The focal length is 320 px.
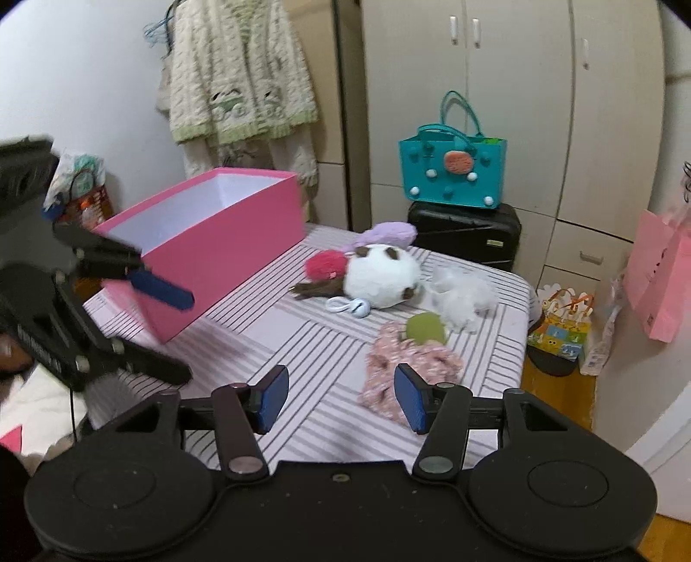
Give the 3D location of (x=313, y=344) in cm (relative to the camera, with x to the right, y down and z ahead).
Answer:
(-2.7, 4.5, 32.8)

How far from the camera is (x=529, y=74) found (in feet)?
2.189

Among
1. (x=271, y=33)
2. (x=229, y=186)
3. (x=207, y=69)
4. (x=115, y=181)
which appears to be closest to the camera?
(x=229, y=186)

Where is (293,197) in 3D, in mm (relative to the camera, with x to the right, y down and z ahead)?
(-68, -152, 458)

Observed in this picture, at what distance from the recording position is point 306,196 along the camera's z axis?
1341 millimetres

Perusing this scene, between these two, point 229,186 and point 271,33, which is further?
point 271,33

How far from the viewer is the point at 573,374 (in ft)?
3.224

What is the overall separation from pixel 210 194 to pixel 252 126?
59.0 centimetres

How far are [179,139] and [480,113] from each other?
96.2cm

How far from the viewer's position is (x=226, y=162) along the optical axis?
146.8 centimetres

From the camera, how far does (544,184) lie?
0.854 meters

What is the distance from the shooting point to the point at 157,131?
4.096 feet

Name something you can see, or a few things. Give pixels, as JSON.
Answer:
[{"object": "pink floral cloth", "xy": [383, 366]}]

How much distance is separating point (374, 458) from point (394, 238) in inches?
9.36

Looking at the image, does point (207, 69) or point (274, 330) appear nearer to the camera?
point (274, 330)

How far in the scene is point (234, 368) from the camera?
30.5 centimetres

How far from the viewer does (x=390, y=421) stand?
252mm

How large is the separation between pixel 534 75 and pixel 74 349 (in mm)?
1145
